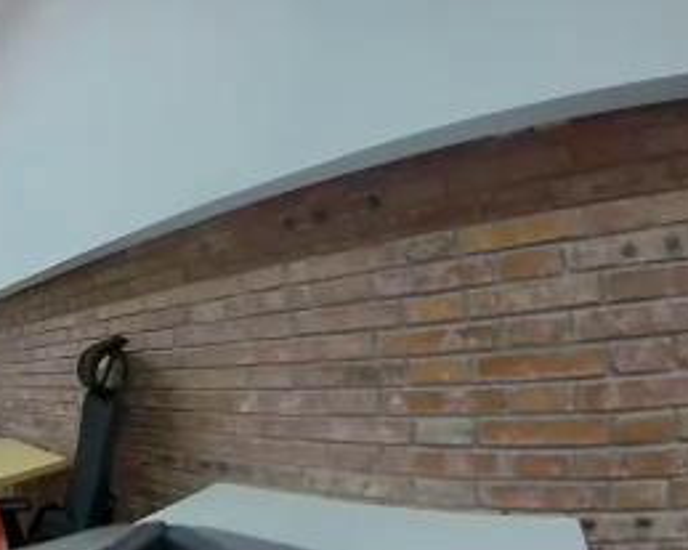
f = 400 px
does the surface at (x=272, y=280) sit further than 400 mm away from the lens
(yes/no)
Answer: yes
does the surface at (x=434, y=75) sit further than 1300 mm away from the lens
(yes/no)
Answer: no
does the surface at (x=51, y=179) sit further than 540 mm away from the lens
(yes/no)
Answer: yes
does the surface at (x=357, y=328) sit further than 1000 mm away from the lens
(yes/no)
Answer: no
does the surface at (x=235, y=62) sit further than 2000 mm away from the lens
(yes/no)
Answer: no
does the surface at (x=166, y=306) sit further than 2100 mm away from the lens
(yes/no)
Answer: no
